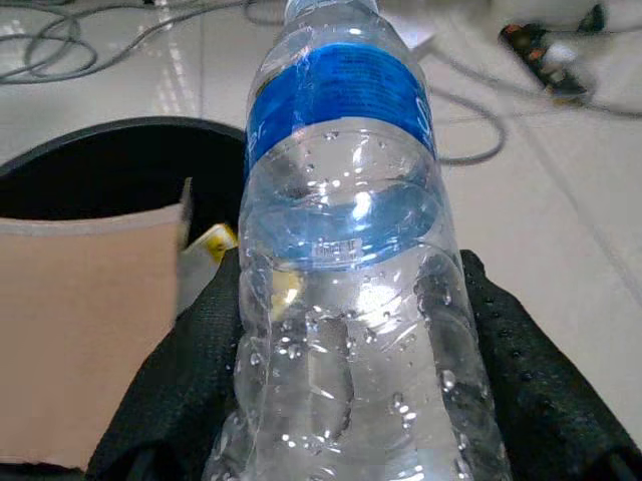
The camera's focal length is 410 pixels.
Question: From this vantage point, how far off is the spot at column 94, row 229?
Answer: Approx. 9.9 in.

Question: Could you estimate how far the spot at column 191, row 328 is from the camera?
Answer: Approx. 2.6 in.

Question: How far off is the spot at column 451, row 99 from the spot at column 600, row 196?
Answer: Approx. 11.6 in.

Question: The spot at column 0, row 171 is how far from the camera?
Answer: Approx. 11.2 in.

Question: From this vantage point, how far off is the spot at column 512, row 109?
Answer: Approx. 28.8 in.

Question: Would you say the spot at column 36, row 300 or the spot at column 451, row 99 is farther from the camera?
Answer: The spot at column 451, row 99.

